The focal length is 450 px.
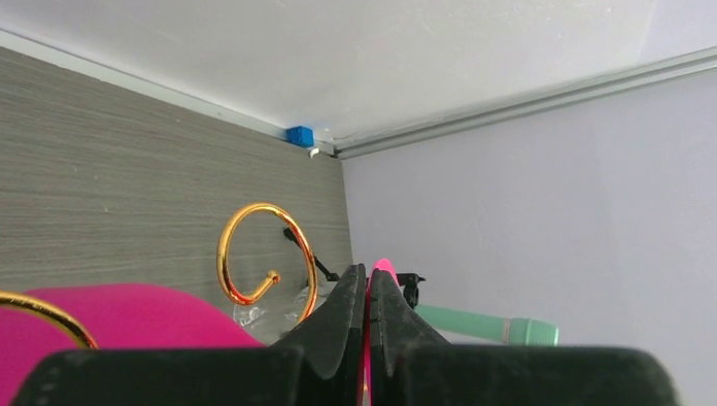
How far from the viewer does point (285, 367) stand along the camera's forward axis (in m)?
0.035

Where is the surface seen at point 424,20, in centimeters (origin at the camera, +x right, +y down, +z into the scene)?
(7.8, -21.2, 52.0)

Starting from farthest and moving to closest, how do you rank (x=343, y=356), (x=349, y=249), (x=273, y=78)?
1. (x=349, y=249)
2. (x=273, y=78)
3. (x=343, y=356)

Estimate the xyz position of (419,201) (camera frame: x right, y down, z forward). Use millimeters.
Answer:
(128, -3, 926)

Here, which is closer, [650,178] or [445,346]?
[445,346]

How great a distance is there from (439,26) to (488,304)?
536 mm

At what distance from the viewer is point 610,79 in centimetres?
76.2

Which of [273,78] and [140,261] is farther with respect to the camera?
[273,78]

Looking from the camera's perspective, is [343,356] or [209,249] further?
[209,249]

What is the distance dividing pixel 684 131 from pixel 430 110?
42.9 centimetres

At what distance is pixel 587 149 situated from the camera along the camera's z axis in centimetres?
78.9

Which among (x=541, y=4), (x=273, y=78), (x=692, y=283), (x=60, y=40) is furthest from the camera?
(x=692, y=283)

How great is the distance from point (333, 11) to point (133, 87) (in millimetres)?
262

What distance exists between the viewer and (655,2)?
1.766ft

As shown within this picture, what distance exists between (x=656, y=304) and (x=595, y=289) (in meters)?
0.095

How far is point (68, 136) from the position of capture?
1.510 ft

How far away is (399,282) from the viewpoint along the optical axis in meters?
0.683

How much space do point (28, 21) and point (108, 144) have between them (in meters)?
0.132

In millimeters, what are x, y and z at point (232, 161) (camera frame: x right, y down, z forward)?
(-187, -62, 671)

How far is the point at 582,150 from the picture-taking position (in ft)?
2.600

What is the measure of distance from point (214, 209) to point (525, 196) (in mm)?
557

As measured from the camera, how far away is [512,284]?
83.1cm

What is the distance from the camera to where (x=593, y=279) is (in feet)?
2.523
